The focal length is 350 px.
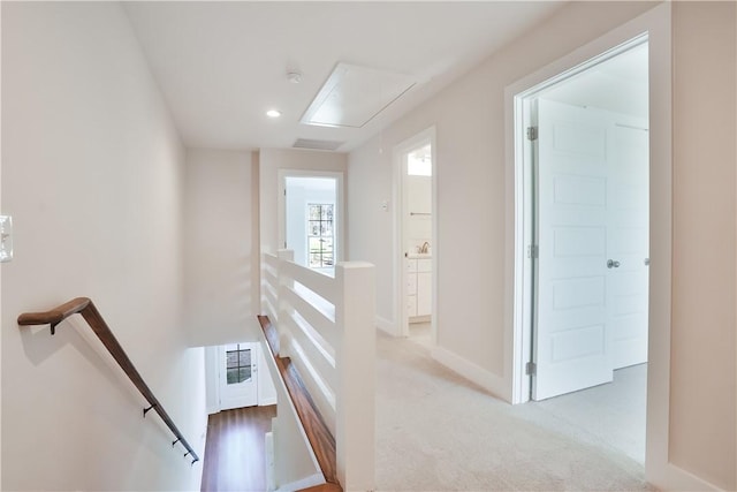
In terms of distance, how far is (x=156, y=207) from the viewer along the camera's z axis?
2.74 metres

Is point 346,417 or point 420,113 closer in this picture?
point 346,417

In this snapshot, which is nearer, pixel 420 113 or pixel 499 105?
pixel 499 105

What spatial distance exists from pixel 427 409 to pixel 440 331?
89cm

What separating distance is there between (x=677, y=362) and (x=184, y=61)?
321cm

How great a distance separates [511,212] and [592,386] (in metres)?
1.43

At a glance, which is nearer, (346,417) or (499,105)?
(346,417)

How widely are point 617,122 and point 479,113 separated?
112cm

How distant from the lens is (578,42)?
5.87 ft

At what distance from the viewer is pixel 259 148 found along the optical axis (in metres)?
4.79

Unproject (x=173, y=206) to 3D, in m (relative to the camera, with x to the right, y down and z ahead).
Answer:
(-2.03, -0.41, 3.62)

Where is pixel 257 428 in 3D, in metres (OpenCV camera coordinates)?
(-1.92, 3.14, 6.02)

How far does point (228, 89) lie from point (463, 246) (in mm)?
2278

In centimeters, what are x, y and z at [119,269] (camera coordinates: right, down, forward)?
(-128, 12, 178)

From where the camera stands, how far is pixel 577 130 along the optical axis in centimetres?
242

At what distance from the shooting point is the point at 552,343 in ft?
7.57

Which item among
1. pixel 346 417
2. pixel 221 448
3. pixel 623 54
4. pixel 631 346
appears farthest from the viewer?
pixel 221 448

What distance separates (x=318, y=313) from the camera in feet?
5.92

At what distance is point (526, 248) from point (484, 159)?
692mm

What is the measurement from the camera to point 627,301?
2.87 metres

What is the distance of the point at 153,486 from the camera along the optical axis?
2.25 metres

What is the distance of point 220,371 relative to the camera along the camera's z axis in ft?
21.8

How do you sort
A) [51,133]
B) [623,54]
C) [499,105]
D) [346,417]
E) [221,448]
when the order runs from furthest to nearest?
[221,448] → [499,105] → [623,54] → [346,417] → [51,133]
